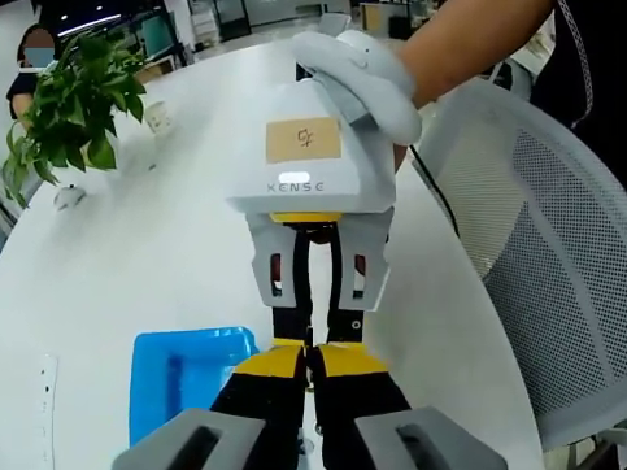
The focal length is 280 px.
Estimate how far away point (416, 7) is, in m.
3.745
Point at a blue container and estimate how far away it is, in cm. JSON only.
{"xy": [182, 369], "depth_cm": 23.0}
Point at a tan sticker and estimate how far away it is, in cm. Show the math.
Position in the image: (297, 139)
Opposite edges: (266, 142), (339, 136)
Size in pixels = sqrt((339 - 266)^2 + (142 - 136)^2) = 73 px
Physical size ≈ 2.5 cm
Depth = focal length * physical size / size in pixels = 280 * 2.5 / 73 = 9.6 cm
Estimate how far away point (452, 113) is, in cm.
32.0
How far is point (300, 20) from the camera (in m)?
4.537
